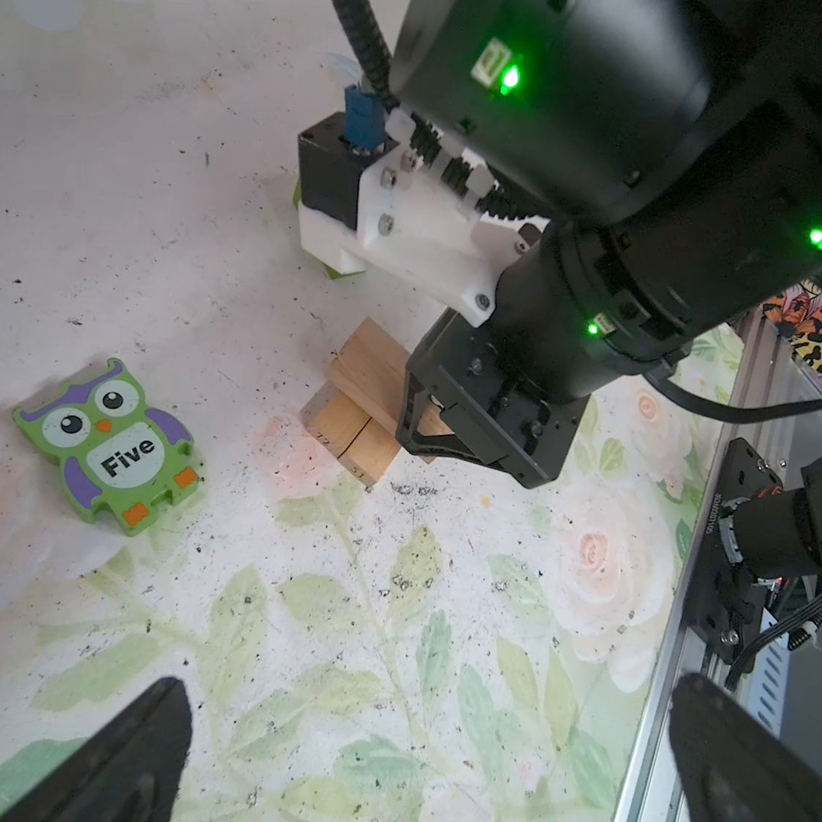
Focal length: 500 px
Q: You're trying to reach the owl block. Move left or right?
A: left
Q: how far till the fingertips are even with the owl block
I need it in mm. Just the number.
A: 139
